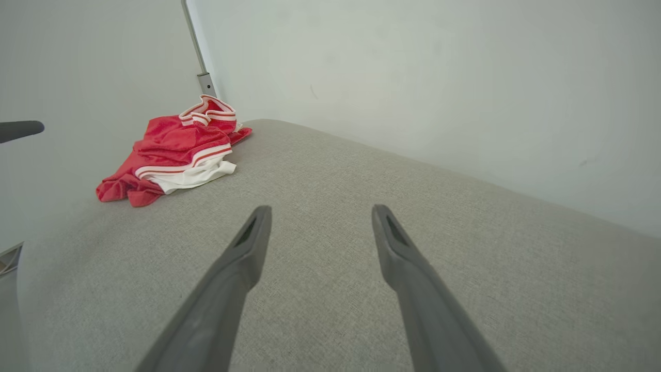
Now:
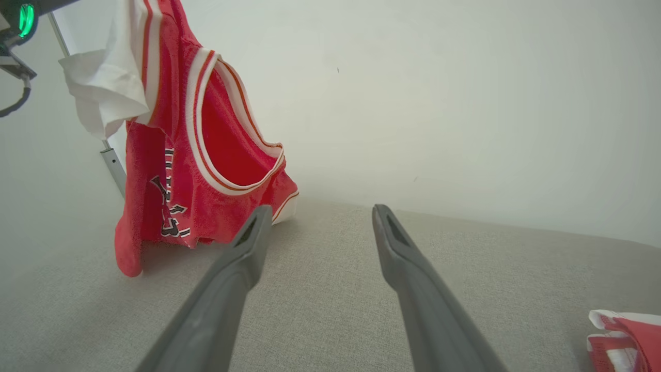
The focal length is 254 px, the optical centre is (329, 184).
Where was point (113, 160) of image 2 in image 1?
[208, 85]
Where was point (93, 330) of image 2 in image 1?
[142, 274]
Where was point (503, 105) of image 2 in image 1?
out of view
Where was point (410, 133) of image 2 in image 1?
[608, 87]
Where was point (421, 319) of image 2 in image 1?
on the gripper
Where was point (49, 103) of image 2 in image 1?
[155, 18]
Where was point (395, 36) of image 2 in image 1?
out of view
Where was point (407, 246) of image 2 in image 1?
on the gripper
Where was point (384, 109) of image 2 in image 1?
[573, 42]
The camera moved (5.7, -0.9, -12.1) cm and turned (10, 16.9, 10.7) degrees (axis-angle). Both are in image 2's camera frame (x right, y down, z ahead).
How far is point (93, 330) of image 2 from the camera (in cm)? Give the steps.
In image 1: (142, 274)
Lens distortion: too large to triangulate
Estimated depth ≈ 28.2 cm
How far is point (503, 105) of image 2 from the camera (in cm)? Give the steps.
In image 1: out of view, so can't triangulate
Estimated depth ≈ 45.9 cm
